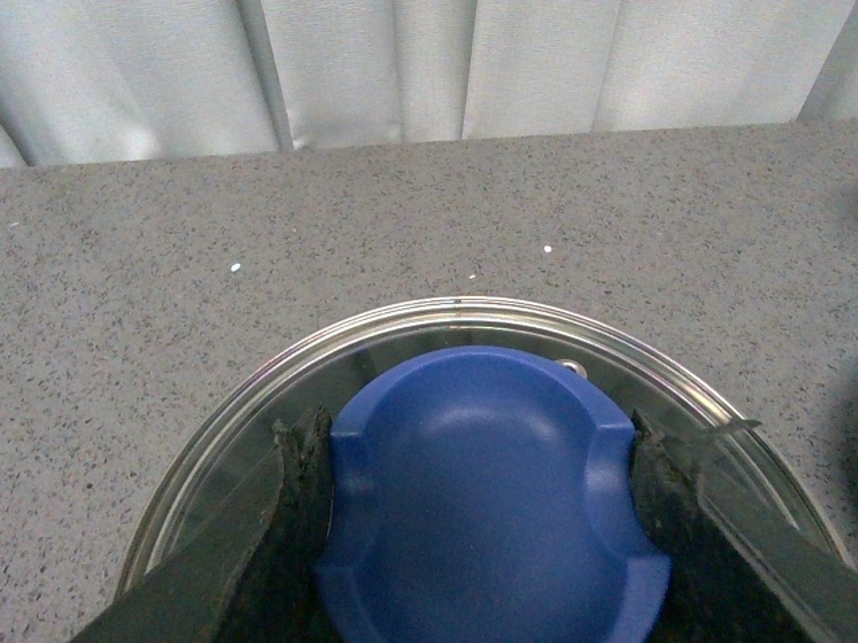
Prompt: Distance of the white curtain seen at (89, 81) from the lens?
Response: 0.343 meters.

